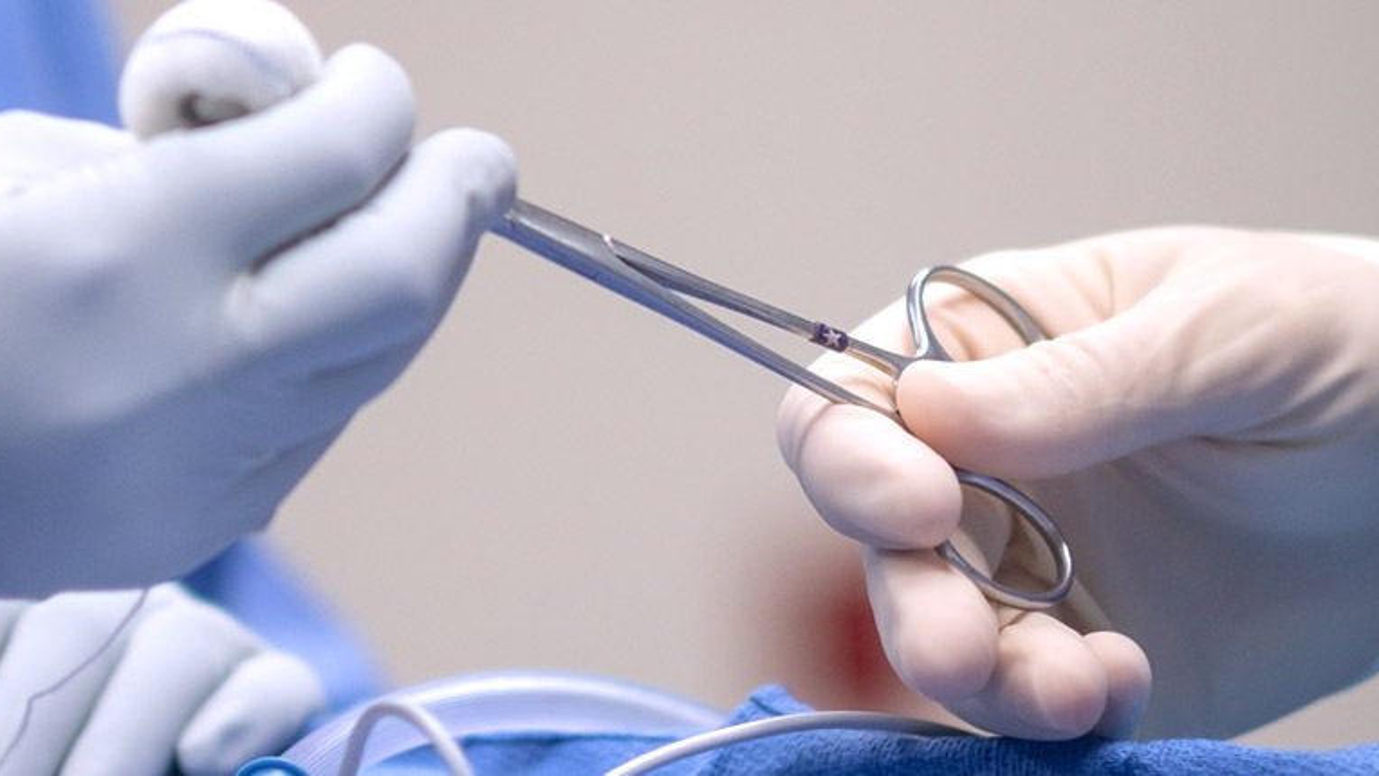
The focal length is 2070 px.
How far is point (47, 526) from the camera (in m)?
0.41
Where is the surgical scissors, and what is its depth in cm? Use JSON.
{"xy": [820, 334], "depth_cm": 44.3}
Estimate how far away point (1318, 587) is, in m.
0.53
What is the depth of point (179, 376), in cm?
39.4
